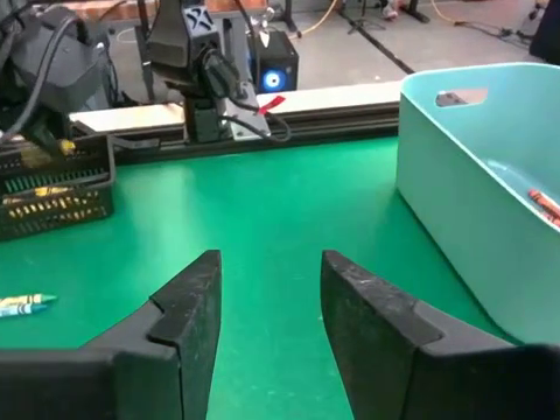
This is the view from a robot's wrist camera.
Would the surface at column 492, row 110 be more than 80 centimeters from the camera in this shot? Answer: nope
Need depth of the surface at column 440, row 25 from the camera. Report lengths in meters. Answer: 3.825 meters
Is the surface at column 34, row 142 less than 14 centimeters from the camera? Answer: nope
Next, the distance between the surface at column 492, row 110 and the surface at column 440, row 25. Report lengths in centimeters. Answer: 399.8 centimeters
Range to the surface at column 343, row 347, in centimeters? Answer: 9.2 centimeters
